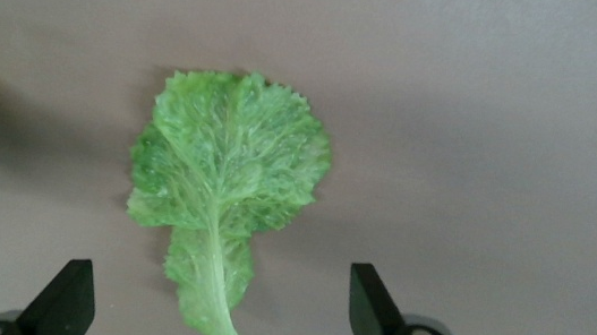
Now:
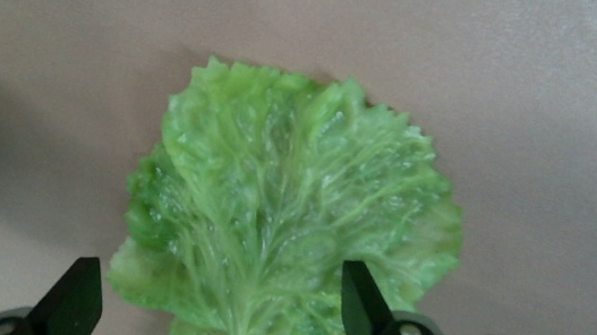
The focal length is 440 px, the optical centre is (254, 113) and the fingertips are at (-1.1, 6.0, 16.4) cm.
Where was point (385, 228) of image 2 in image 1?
[288, 153]
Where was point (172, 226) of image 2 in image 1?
[162, 176]
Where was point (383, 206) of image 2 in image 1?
[285, 141]
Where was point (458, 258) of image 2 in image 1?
[330, 163]
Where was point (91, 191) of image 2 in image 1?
[105, 164]
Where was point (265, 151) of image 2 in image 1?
[213, 119]
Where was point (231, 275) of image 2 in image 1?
[204, 196]
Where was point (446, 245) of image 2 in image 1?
[323, 156]
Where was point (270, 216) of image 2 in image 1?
[221, 157]
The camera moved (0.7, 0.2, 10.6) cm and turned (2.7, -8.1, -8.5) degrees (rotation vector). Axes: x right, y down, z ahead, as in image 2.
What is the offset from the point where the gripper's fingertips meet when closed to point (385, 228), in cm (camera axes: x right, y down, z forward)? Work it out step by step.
In image 1: (288, 153)
Lens distortion: small
With the camera's turn undone = (288, 153) rotated by (-2.7, 8.1, 8.5) degrees = (344, 184)
Shift in y = 184 − 228 = -44 px
Pixels from centre = 184 − 113 = 71 px
Depth = (focal length × move down − pixels from centre × move ahead) / shift = (440 × 0.2 − 71 × 10.6) / (-44) = (88 − 752.6) / (-44) = -664.6 / (-44) = 15.1 cm
Right of the camera = (x − centre x) × depth / focal length = (385 − 254) × 15.1 / 440 = 4.5 cm
Down from the camera = (y − centre y) × depth / focal length = (228 − 113) × 15.1 / 440 = 3.9 cm
Offset = (right, down, depth) − fingertips = (4.5, 3.9, 15.1) − (-1.1, 6.0, 16.4) = (5.6, -2.1, -1.3) cm
Between the fingers? no
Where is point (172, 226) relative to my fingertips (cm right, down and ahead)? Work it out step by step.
In image 1: (162, 176)
Lens distortion: small
With the camera's turn undone = (162, 176) rotated by (-2.7, 8.1, 8.5) degrees = (215, 186)
Shift in x = 215 − 172 = 43 px
Pixels from centre = 215 − 254 = -39 px
Depth = (focal length × move right − pixels from centre × move ahead) / shift = (440 × 0.7 − (-39) × 10.6) / 43 = (308 − (-413.4)) / 43 = 721.4 / 43 = 16.8 cm
Right of the camera = (x − centre x) × depth / focal length = (172 − 254) × 16.8 / 440 = -3.1 cm
Down from the camera = (y − centre y) × depth / focal length = (226 − 113) × 16.8 / 440 = 4.3 cm
Offset = (right, down, depth) − fingertips = (-3.1, 4.3, 16.8) − (-1.1, 6.0, 16.4) = (-2.0, -1.7, 0.4) cm
Between the fingers? maybe
